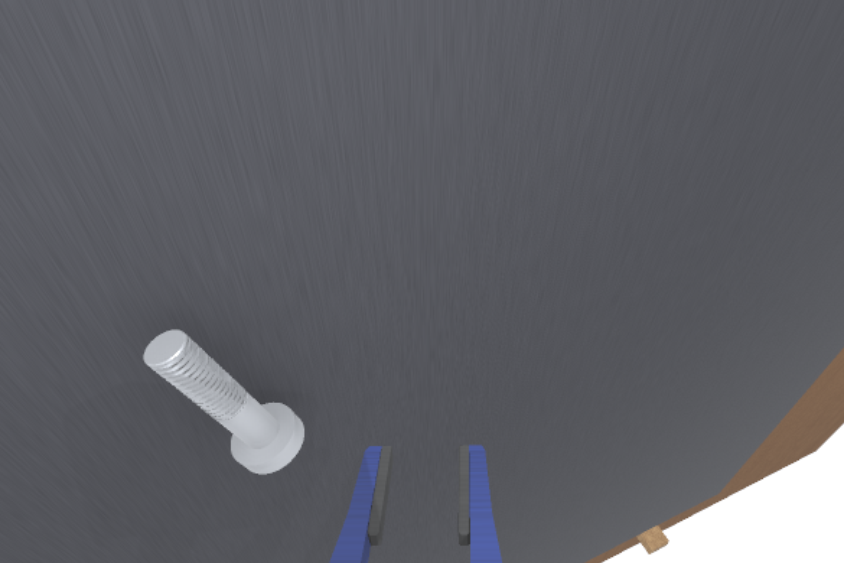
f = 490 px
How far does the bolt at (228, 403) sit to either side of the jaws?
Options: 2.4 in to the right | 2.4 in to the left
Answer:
2.4 in to the left
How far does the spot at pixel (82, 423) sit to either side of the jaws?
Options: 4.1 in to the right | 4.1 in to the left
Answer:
4.1 in to the left
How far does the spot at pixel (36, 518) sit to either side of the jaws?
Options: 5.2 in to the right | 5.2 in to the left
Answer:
5.2 in to the left
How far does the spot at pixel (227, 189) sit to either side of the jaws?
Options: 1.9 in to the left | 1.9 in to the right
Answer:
1.9 in to the left
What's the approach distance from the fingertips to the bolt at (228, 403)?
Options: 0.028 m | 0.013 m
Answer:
0.028 m
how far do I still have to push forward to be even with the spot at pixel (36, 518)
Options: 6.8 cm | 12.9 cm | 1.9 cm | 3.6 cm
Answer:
1.9 cm
